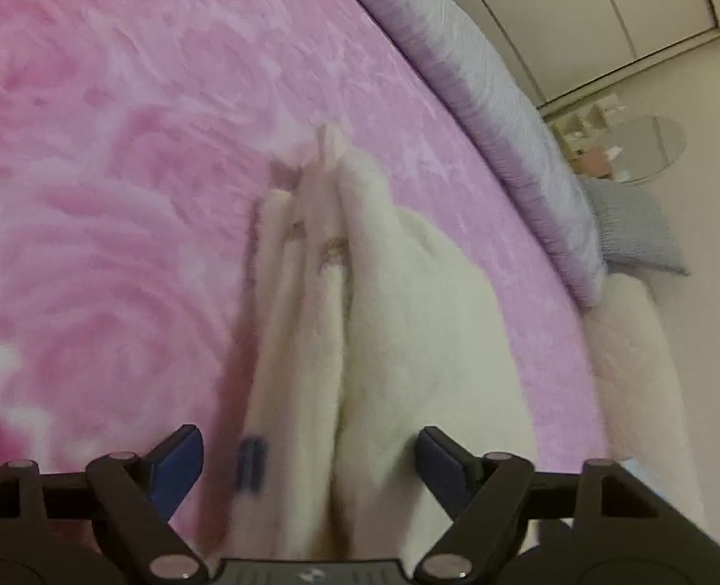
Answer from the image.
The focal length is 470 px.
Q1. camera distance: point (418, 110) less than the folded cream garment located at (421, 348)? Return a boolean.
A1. False

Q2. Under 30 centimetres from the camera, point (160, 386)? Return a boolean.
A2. True

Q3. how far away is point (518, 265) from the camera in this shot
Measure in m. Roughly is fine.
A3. That's 0.86 metres.

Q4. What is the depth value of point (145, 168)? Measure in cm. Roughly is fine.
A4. It's about 18 centimetres away.

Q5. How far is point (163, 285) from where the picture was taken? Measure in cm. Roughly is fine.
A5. It's about 17 centimetres away.

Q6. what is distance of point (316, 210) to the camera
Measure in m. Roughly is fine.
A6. 0.21 metres or so.

